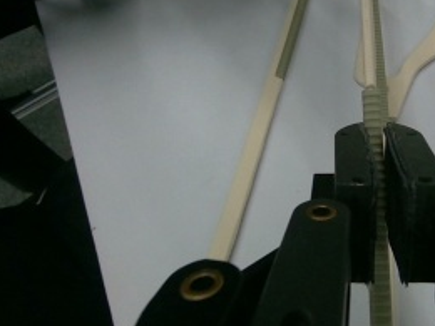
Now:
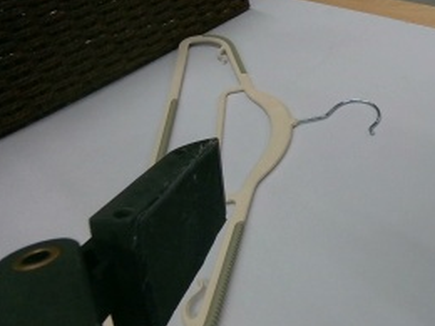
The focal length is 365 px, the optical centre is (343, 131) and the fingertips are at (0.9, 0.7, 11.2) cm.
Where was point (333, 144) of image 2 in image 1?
out of view
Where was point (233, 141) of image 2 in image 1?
[392, 5]
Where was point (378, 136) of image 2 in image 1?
out of view
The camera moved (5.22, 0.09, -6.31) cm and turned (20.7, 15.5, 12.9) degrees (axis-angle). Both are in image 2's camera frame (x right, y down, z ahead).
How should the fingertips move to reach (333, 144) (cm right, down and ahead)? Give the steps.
Match in image 1: out of view, so can't triangulate
Depth by eye ≈ 31.1 cm
Right of the camera = (x − centre x) × depth ÷ focal length = (333 − 343) × 31.1 ÷ 365 = -0.9 cm
Down from the camera = (y − centre y) × depth ÷ focal length = (144 − 131) × 31.1 ÷ 365 = 1.1 cm
From the fingertips = (right, down, depth) − fingertips = (-0.9, 1.1, 31.1) − (0.9, 0.7, 11.2) = (-1.8, 0.4, 19.9) cm
Would closing now pinch that exact spot? no
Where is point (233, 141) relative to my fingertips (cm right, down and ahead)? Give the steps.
Match in image 1: (392, 5)
Lens distortion: small
Corrected for the turn = (392, 5) rotated by (-20.7, -15.5, -12.9) degrees = (279, 145)
Parallax in x = 279 − 233 = 46 px
Pixels from centre = 279 − 343 = -64 px
Depth = (focal length × move right − pixels from centre × move ahead) ÷ parallax = (365 × 5.22 − (-64) × (-6.31)) ÷ 46 = (1905.3 − 403.84) ÷ 46 = 1501.46 ÷ 46 = 32.6 cm
Right of the camera = (x − centre x) × depth ÷ focal length = (233 − 343) × 32.6 ÷ 365 = -9.8 cm
Down from the camera = (y − centre y) × depth ÷ focal length = (141 − 131) × 32.6 ÷ 365 = 0.9 cm
From the fingertips = (right, down, depth) − fingertips = (-9.8, 0.9, 32.6) − (0.9, 0.7, 11.2) = (-10.7, 0.2, 21.4) cm
Would closing now pinch that exact spot? no
